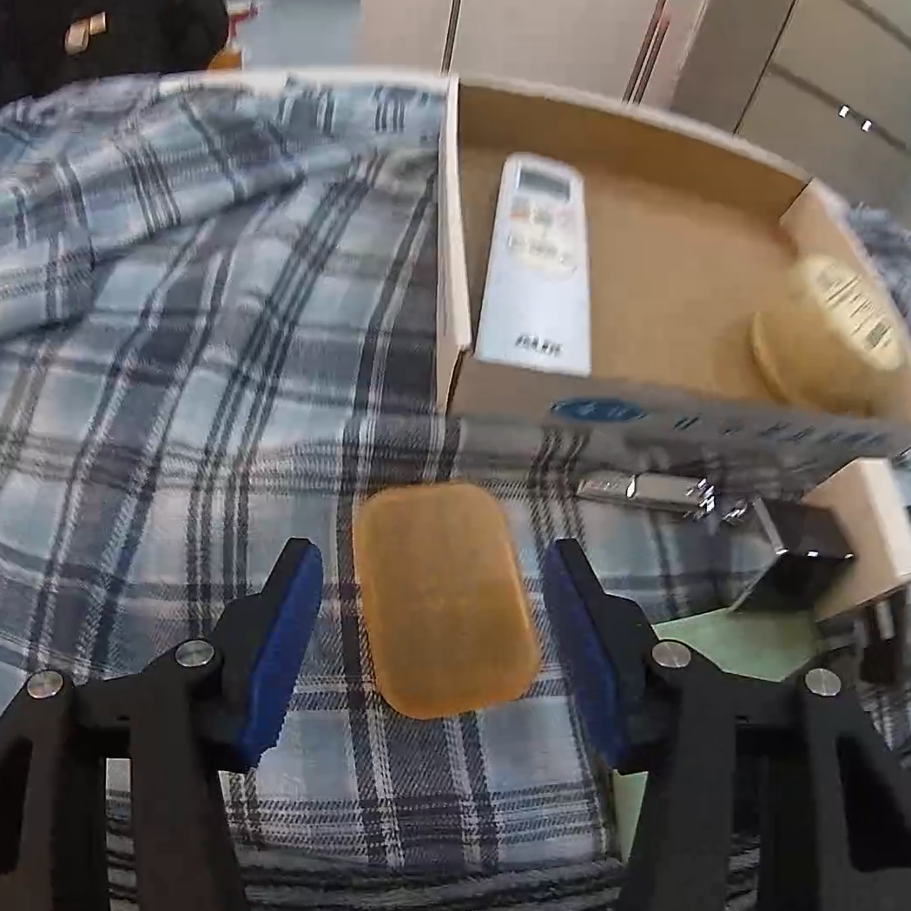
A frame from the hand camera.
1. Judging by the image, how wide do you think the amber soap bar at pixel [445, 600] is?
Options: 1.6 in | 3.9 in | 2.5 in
1.6 in
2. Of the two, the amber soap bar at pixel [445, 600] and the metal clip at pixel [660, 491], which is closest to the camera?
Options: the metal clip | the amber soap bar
the amber soap bar
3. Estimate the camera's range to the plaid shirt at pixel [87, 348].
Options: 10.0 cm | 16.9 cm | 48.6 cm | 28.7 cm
16.9 cm
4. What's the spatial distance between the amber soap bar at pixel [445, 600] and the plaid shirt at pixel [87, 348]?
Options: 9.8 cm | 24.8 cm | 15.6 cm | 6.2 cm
15.6 cm
